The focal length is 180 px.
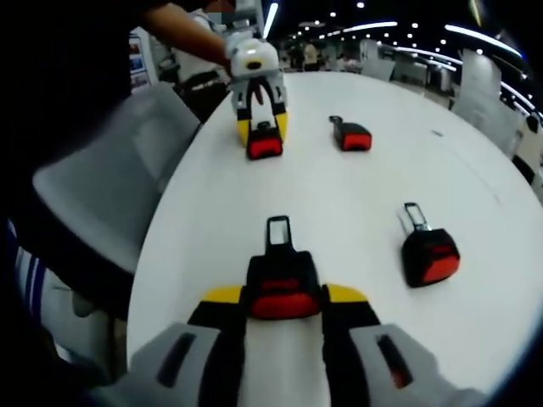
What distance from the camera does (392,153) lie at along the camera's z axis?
0.776ft

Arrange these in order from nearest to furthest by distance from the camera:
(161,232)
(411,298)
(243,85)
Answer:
(411,298)
(161,232)
(243,85)

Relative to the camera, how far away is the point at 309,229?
164 millimetres

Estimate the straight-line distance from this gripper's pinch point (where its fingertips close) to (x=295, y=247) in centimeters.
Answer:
4.0

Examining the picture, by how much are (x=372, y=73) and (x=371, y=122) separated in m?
1.470

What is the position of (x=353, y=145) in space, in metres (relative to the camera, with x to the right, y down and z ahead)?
(0.110, -0.092, 0.235)

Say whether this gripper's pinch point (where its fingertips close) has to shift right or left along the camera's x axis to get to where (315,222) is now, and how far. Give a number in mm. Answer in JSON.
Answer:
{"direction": "right", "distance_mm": 31}

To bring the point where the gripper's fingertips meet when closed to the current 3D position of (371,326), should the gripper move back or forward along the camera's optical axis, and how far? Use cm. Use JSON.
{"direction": "back", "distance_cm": 6.9}

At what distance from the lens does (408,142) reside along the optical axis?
10.25 inches

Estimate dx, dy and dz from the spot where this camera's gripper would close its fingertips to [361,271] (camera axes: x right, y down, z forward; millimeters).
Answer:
(64, -10, 2)

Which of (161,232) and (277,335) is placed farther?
(161,232)

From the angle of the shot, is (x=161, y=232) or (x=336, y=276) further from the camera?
(x=161, y=232)

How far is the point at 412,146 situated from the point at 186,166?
0.418 metres

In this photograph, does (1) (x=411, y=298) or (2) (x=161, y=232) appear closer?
(1) (x=411, y=298)

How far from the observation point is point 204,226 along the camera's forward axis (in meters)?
0.182

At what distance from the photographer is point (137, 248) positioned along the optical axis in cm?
18.8

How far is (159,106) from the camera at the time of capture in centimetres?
30.0

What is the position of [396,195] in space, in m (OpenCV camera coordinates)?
(0.139, -0.015, 0.177)

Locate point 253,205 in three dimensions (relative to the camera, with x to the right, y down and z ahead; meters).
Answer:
(-0.027, -0.002, 0.193)

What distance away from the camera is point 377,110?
0.393 meters

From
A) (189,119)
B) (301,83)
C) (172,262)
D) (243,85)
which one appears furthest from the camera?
(301,83)

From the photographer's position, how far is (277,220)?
174 mm

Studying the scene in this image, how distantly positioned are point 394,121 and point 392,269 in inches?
15.25

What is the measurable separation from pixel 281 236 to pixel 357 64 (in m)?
6.116

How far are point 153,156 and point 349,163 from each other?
336 millimetres

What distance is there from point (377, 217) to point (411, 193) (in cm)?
7.2

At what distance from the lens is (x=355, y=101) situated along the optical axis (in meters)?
0.463
